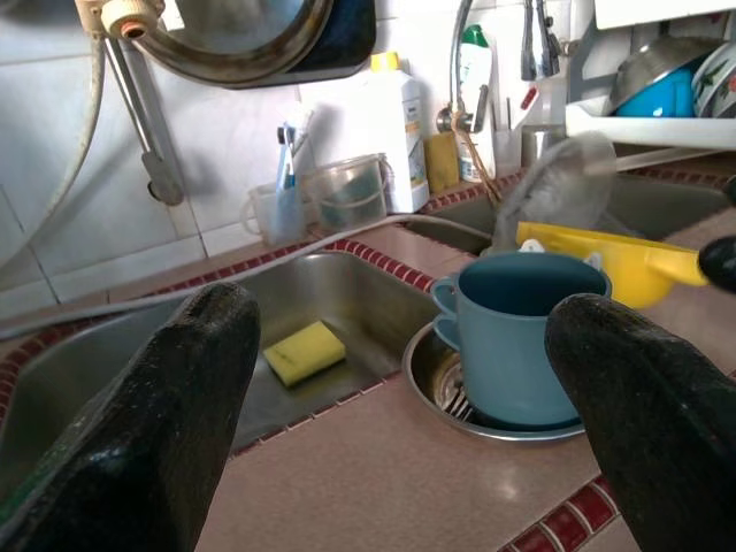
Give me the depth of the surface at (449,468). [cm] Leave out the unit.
26.1

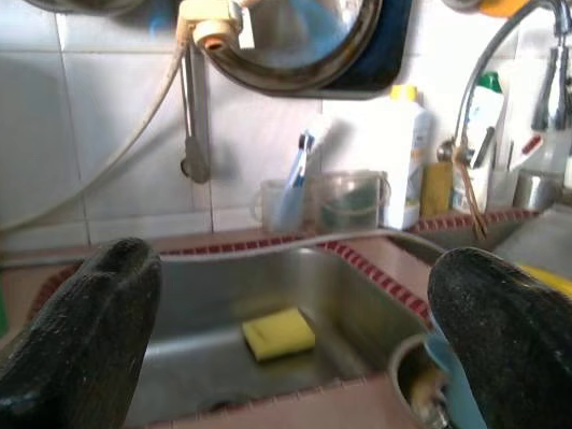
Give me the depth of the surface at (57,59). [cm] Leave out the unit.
55.2

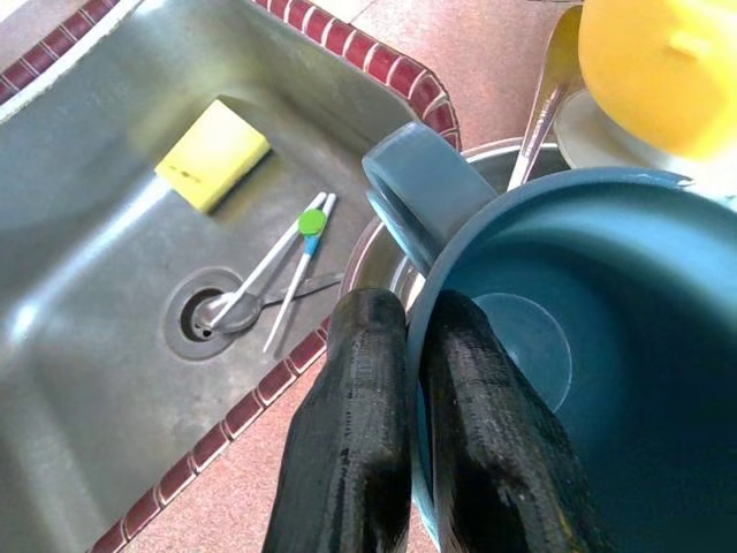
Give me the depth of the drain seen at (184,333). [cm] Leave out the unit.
40.2

